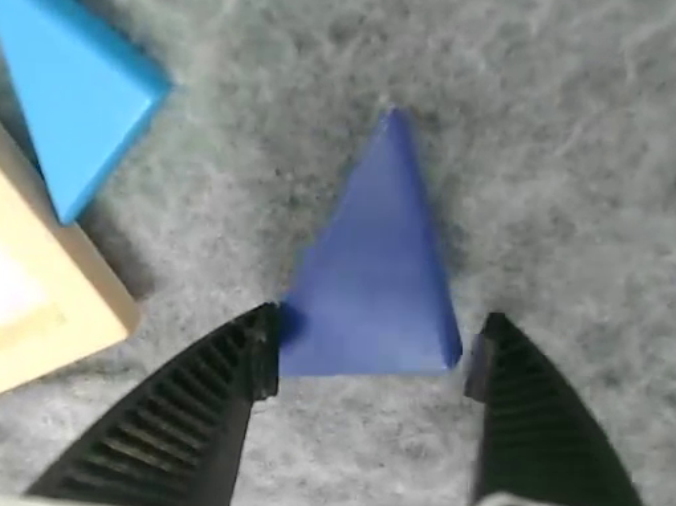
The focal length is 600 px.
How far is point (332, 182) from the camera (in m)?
0.11
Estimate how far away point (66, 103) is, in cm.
9.7
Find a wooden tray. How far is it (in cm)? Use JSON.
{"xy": [3, 293], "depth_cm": 12.3}
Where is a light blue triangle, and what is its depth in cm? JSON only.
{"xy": [89, 92], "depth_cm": 9.6}
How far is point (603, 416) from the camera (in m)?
0.14
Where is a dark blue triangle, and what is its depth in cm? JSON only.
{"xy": [369, 306], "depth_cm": 11.8}
